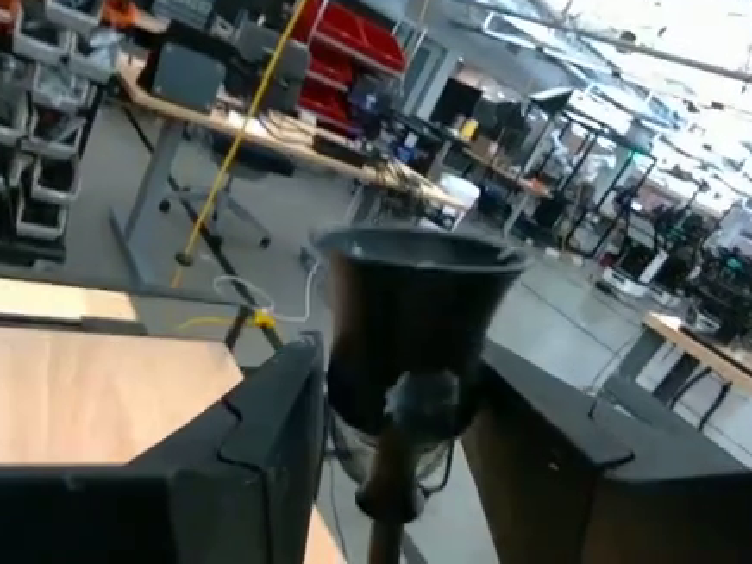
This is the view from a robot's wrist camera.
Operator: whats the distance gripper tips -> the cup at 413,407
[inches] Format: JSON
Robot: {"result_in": 1.0}
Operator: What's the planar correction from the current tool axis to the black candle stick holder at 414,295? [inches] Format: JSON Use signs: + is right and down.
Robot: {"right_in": 0.1, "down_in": -0.9}
